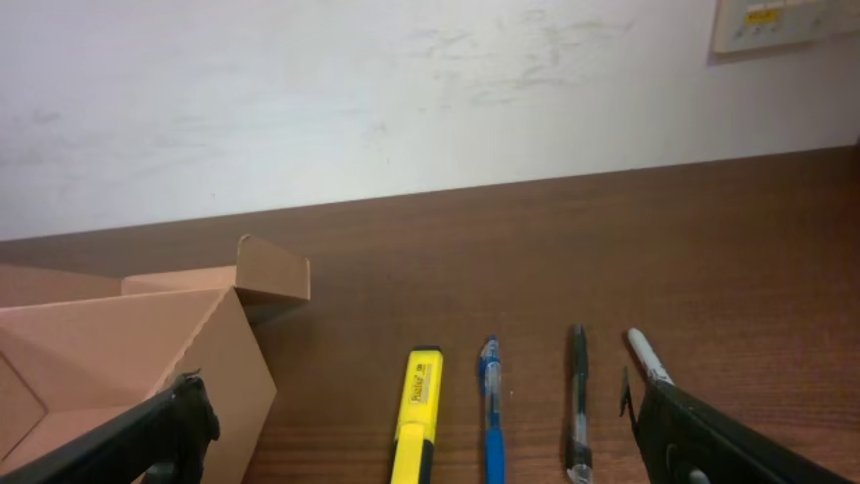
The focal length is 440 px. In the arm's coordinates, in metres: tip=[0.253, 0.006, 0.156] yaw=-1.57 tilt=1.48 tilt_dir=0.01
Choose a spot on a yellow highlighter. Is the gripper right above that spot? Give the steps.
Yellow highlighter: at (422, 383)
Spot straight below the gripper: below the image
Gap right in the image ≈ -0.023 m
Gap up in the image ≈ 0.148 m
Image right, in the arm's axes = (cos(yaw), sin(yaw)) = (cos(-1.57), sin(-1.57)) = (0.001, -1.000)
Image up, in the arm's axes = (-sin(yaw), cos(yaw)) = (1.000, 0.001)
Move = gap right × image right + gap up × image up = -0.023 × (0.001, -1.000) + 0.148 × (1.000, 0.001) = (0.148, 0.023) m
Target = tip + move = (0.253, 0.006) + (0.148, 0.023) = (0.401, 0.029) m
Distance to move = √(0.148² + 0.023²) = 0.150 m
Lined up (within 0.02 m)? 0.150 ≥ 0.02, so no
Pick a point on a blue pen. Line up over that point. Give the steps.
Blue pen: at (491, 363)
Spot straight below the gripper: below the image
Gap right in the image ≈ 0.026 m
Gap up in the image ≈ 0.166 m
Image right, in the arm's axes = (cos(yaw), sin(yaw)) = (cos(-1.57), sin(-1.57)) = (0.001, -1.000)
Image up, in the arm's axes = (-sin(yaw), cos(yaw)) = (1.000, 0.001)
Move = gap right × image right + gap up × image up = 0.026 × (0.001, -1.000) + 0.166 × (1.000, 0.001) = (0.166, -0.026) m
Target = tip + move = (0.253, 0.006) + (0.166, -0.026) = (0.419, -0.020) m
Distance to move = √(0.166² + (-0.026)²) = 0.168 m
Lined up already (within 0.02 m)? 0.168 ≥ 0.02, so no
